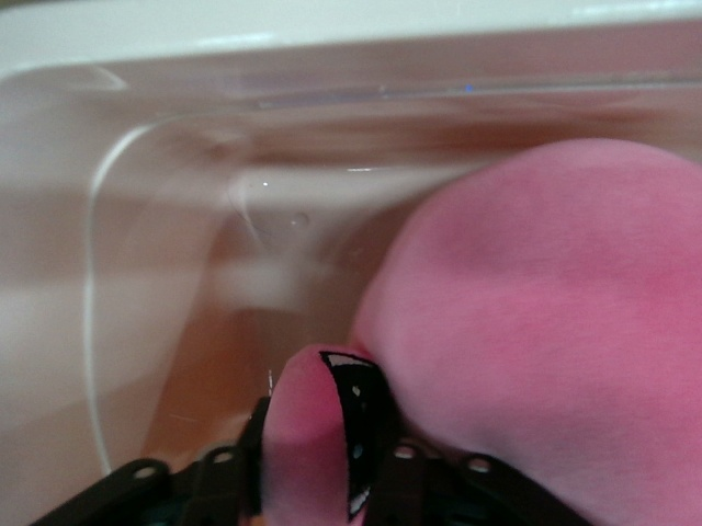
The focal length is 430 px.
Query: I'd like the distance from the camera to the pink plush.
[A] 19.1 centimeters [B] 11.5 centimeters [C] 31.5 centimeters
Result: [B]
